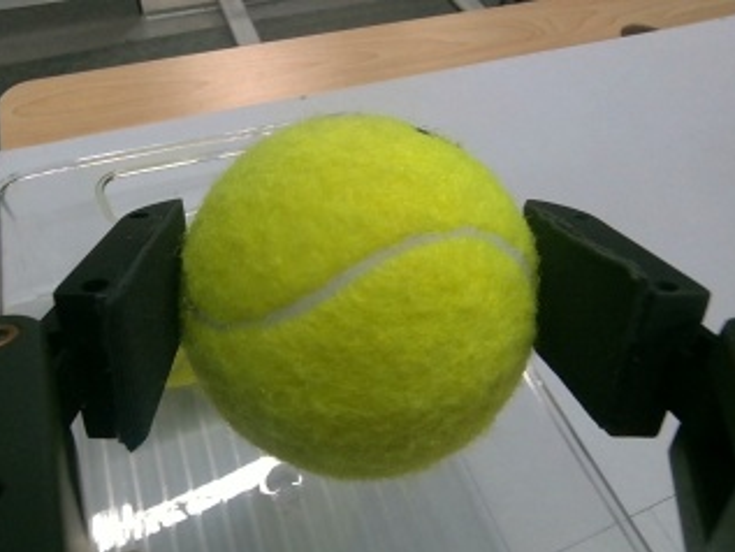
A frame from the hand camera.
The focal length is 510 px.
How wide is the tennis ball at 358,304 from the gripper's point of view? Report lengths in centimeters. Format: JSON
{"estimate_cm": 5.2}
